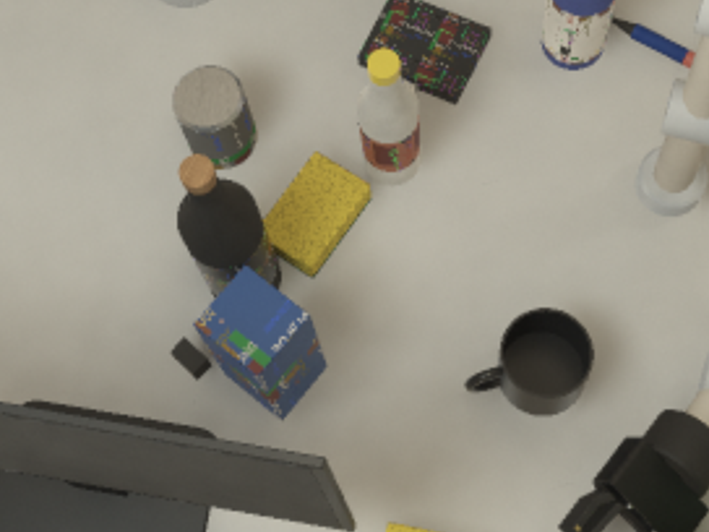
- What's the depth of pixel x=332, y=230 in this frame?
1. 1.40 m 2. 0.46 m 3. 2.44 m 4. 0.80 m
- 1
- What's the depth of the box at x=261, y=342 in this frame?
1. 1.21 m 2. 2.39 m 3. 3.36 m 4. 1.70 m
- 1
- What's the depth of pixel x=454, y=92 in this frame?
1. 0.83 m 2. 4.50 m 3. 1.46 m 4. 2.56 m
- 3
